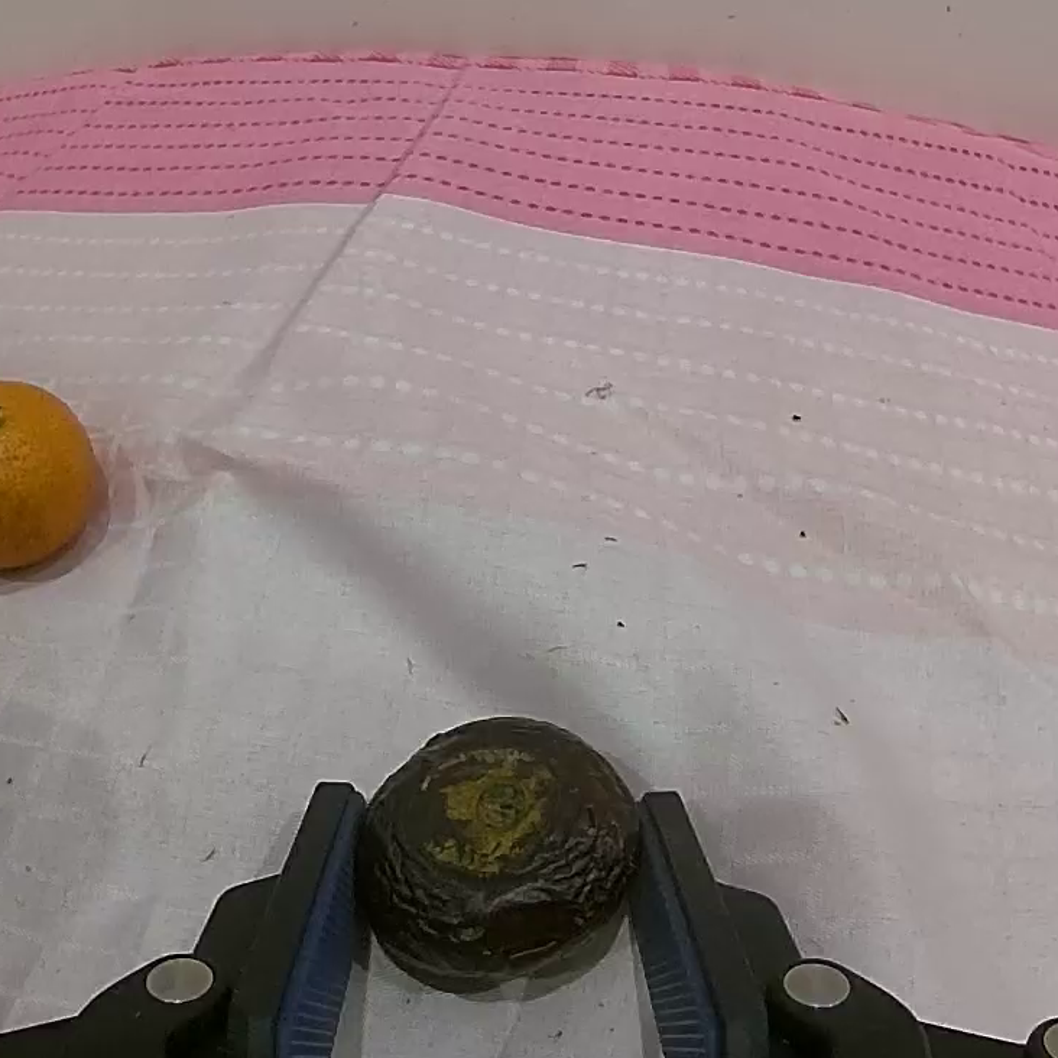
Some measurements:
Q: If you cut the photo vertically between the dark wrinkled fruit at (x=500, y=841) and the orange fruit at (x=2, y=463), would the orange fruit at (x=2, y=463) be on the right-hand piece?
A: no
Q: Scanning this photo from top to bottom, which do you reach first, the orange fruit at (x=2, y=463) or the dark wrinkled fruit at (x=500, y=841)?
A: the orange fruit
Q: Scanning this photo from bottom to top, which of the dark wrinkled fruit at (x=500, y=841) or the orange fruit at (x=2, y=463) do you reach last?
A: the orange fruit
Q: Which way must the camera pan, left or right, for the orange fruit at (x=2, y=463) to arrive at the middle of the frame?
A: left
